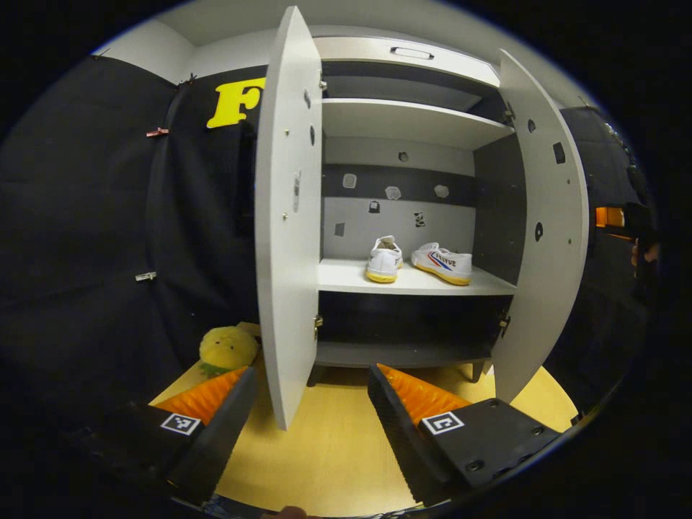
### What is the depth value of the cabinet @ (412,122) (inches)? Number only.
19.4

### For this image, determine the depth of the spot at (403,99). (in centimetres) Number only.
55.7

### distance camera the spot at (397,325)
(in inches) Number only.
24.7

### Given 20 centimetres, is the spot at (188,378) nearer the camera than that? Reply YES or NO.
NO

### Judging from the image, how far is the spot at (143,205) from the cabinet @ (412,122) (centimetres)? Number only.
100.9

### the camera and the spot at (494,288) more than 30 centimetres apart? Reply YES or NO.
YES

